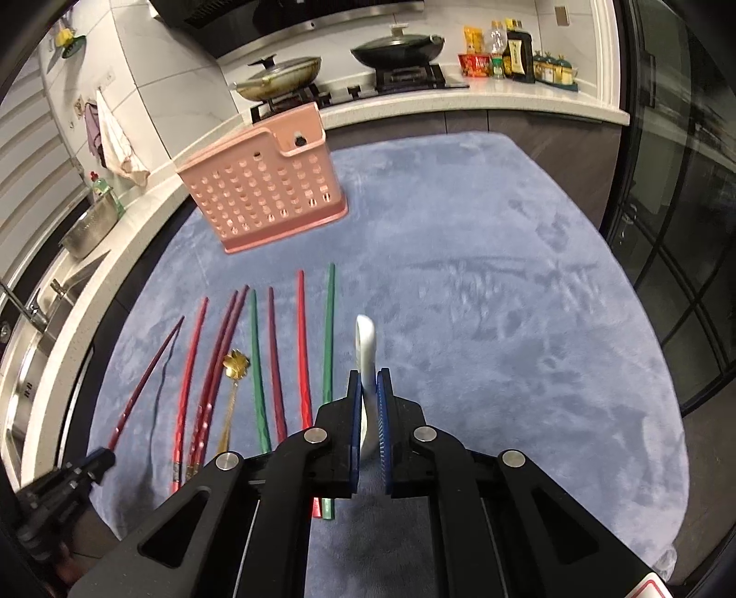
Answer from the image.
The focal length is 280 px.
Query: Which one is farther, camera-wise: the surface at x=259, y=201 or the surface at x=179, y=220?
Result: the surface at x=179, y=220
Query: Which is closer: the surface at x=438, y=185, the surface at x=253, y=199?
Result: The surface at x=253, y=199, it seems.
Query: Camera-to-surface at x=411, y=384 range? Answer in metres. Roughly is fine.
Result: Estimated at 0.20 m.
Query: The surface at x=419, y=353 or the surface at x=400, y=531, which one's closer?
Result: The surface at x=400, y=531 is the nearer one.
